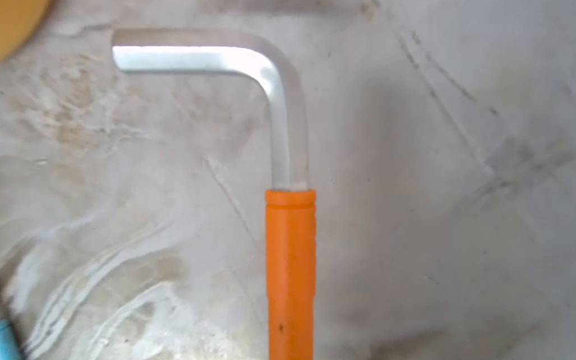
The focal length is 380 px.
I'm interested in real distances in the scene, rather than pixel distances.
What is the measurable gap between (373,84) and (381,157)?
0.069ft

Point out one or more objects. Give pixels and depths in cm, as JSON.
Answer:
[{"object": "orange-sleeved hex key", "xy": [290, 280], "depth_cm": 7.7}]

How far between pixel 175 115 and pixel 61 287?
71mm

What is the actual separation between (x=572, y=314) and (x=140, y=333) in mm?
143

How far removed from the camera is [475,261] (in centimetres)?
11.7

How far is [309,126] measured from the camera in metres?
0.122

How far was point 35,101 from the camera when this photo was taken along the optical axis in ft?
0.437

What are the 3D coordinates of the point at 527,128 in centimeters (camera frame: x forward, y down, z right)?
(11.4, -1.4, 7.3)

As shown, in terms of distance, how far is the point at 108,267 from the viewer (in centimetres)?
13.2

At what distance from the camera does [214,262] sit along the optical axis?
0.418 feet

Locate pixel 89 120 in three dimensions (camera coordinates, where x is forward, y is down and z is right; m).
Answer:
(0.131, -0.019, -0.067)

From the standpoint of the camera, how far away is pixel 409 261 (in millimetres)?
120

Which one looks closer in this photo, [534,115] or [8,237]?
[534,115]

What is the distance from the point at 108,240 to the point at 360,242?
87mm

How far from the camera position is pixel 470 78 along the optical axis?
116 millimetres

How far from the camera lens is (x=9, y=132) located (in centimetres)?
13.5
